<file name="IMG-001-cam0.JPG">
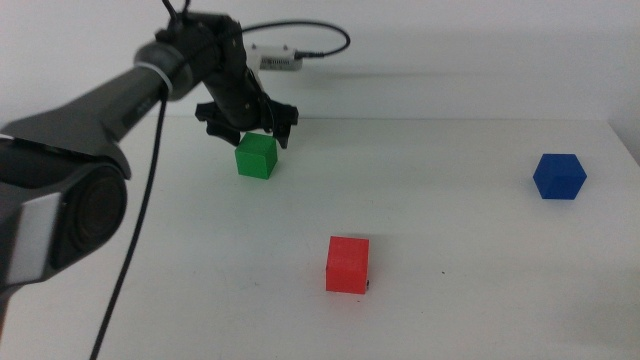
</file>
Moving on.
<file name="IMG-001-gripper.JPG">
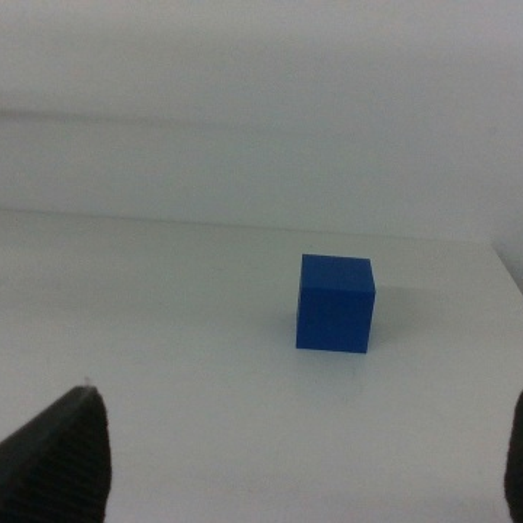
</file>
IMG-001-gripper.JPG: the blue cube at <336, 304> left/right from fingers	right: 33 millimeters
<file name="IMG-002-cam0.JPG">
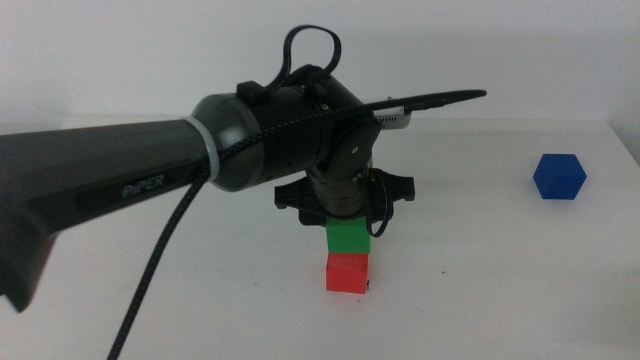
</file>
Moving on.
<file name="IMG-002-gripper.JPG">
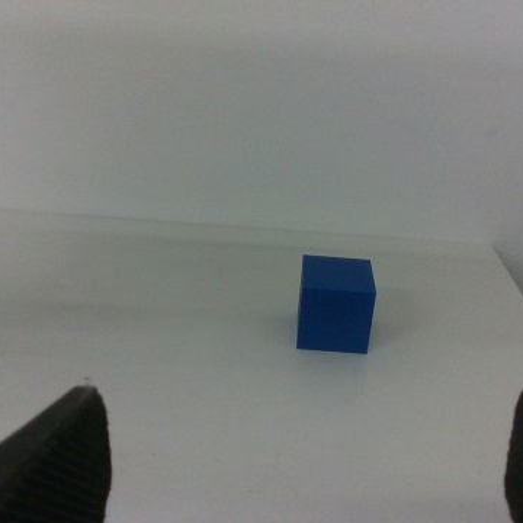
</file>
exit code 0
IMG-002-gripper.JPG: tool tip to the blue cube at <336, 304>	325 millimeters
